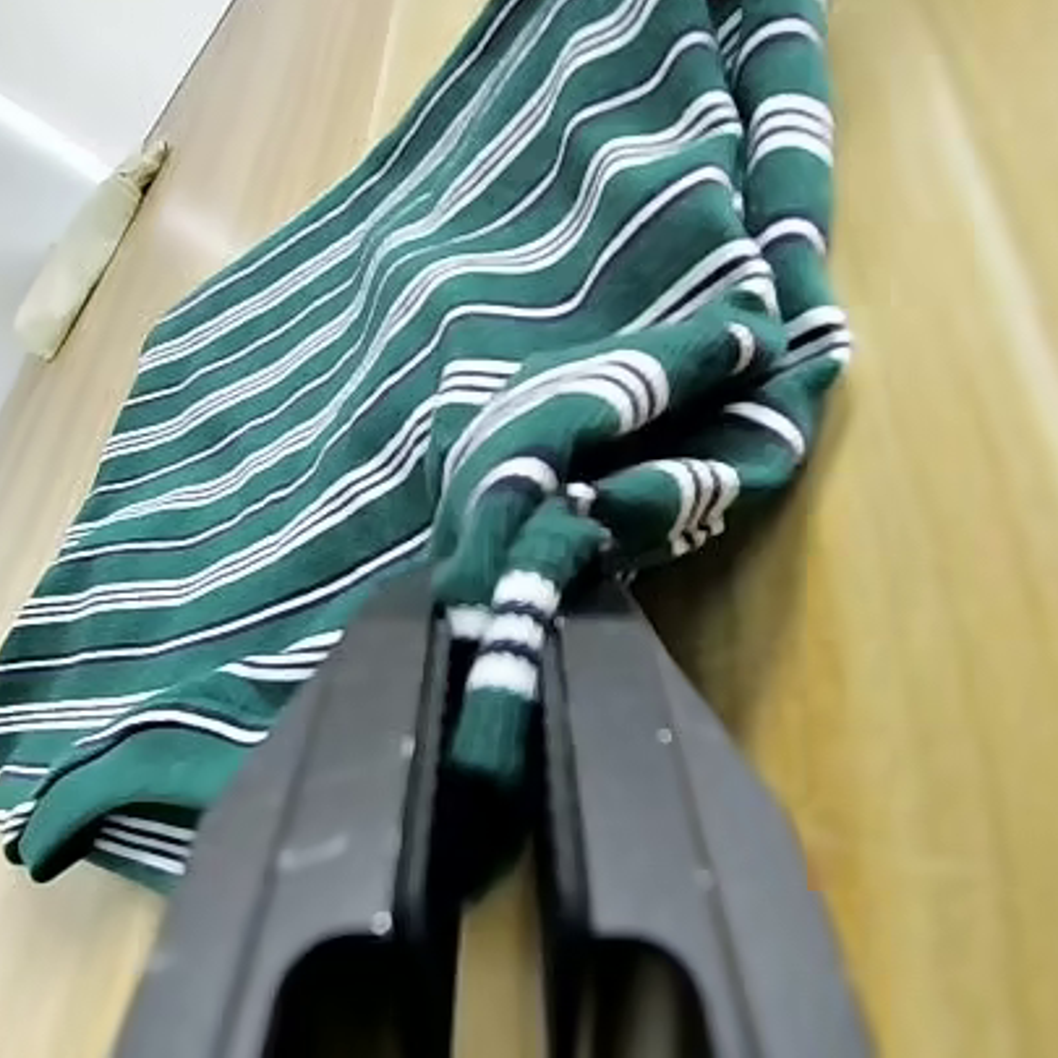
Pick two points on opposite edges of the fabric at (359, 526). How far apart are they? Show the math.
Physical span: about 20.7 cm
Opposite edges: (40, 877), (821, 20)
Apparent span = sqrt((821 - 40)^2 + (877 - 20)^2) = 1159 px
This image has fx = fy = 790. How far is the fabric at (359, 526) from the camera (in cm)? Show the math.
Distance from the camera = focal length * physical span / apparent span = 790 * 20.7 / 1159 = 14.1 cm
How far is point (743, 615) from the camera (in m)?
0.103
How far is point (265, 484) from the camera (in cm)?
18.9
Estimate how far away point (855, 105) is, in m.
0.120
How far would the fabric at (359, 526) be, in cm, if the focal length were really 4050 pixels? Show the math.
Distance from the camera = focal length * physical span / apparent span = 4050 * 20.7 / 1159 = 72.3 cm
